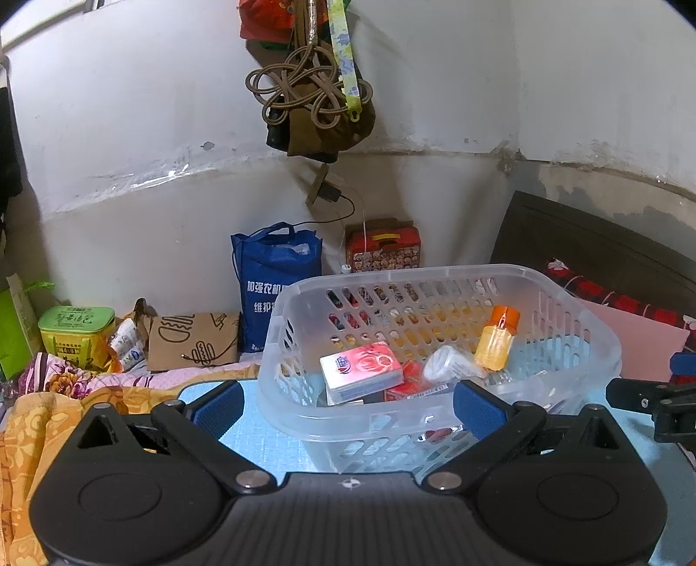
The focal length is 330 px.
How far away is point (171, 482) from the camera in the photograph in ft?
0.174

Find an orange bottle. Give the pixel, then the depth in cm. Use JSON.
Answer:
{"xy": [496, 344], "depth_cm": 31.8}

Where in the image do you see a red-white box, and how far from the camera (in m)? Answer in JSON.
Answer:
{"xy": [360, 370], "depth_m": 0.314}

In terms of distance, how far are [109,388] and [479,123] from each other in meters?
1.549

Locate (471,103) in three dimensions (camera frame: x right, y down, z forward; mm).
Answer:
(480, -812, 1017)

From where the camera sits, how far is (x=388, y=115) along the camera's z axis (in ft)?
3.143

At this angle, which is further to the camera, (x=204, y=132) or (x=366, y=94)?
(x=204, y=132)

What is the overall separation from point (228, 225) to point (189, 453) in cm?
98.9

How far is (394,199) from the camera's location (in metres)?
1.105

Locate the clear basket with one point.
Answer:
(435, 418)

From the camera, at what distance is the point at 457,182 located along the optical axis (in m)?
1.155

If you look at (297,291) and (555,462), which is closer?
(555,462)

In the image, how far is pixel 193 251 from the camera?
939 mm

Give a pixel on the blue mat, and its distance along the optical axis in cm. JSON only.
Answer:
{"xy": [244, 436], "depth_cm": 32.0}

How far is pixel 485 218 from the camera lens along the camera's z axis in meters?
1.275

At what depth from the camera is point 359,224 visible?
110.2 cm

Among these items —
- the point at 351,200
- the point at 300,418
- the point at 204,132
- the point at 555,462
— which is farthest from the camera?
the point at 351,200

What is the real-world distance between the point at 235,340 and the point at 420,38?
1.253 m

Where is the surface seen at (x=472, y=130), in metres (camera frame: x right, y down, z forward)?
(0.487, -0.712, 1.073)

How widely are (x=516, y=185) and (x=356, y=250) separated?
0.816m

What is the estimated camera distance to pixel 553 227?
1.039 metres
